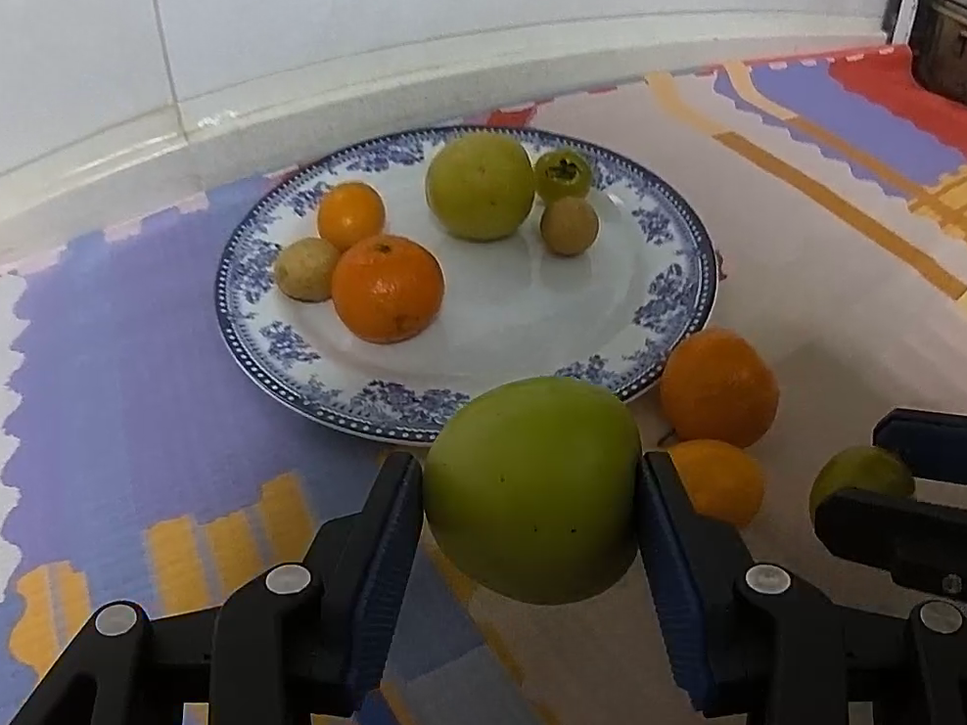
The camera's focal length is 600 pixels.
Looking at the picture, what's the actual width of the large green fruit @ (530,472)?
Approximately 0.040 meters

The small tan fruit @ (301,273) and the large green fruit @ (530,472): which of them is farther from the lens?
The small tan fruit

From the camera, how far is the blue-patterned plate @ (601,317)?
Approximately 0.238 meters

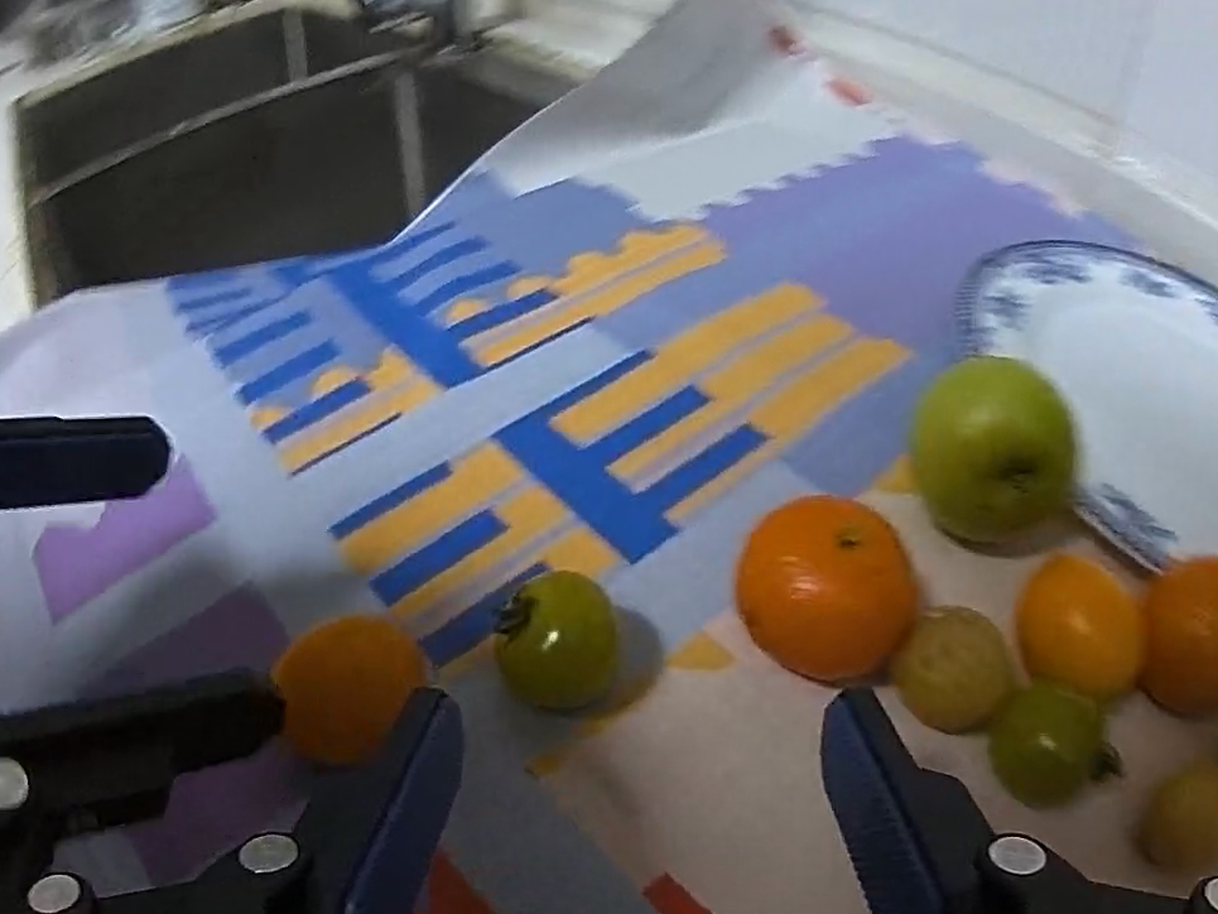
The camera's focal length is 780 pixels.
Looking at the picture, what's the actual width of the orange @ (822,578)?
Approximately 0.041 meters

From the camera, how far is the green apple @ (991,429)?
Approximately 0.181 meters

